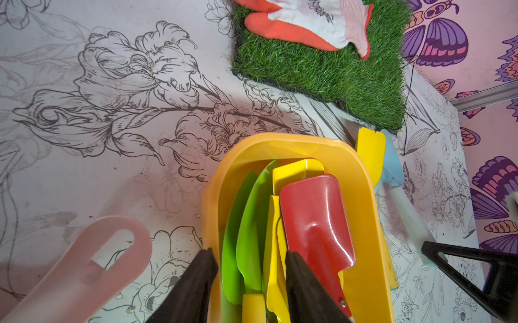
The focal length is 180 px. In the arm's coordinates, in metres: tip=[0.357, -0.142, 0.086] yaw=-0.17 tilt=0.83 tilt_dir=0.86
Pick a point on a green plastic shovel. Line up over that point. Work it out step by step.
Green plastic shovel: at (246, 213)
Spot straight below the gripper: (233, 250)
Offset right in the picture: about 0.007 m
Offset up in the picture: about 0.022 m
Picture right, in the arm's axes = (cos(yaw), sin(yaw)) = (cos(-0.17), sin(-0.17)) = (0.986, -0.169)
Picture up, in the arm's axes = (-sin(yaw), cos(yaw)) = (0.169, 0.986)
Move = offset right * picture right + offset up * picture up = 0.007 * (0.986, -0.169) + 0.022 * (0.169, 0.986) = (0.011, 0.021) m
Goal = tip + move = (0.357, -0.142) + (0.011, 0.021) = (0.368, -0.121) m
Length of the move = sqrt(0.011^2 + 0.021^2) = 0.024 m
Lined up before the move (within 0.02 m)? 0.024 >= 0.02, so no
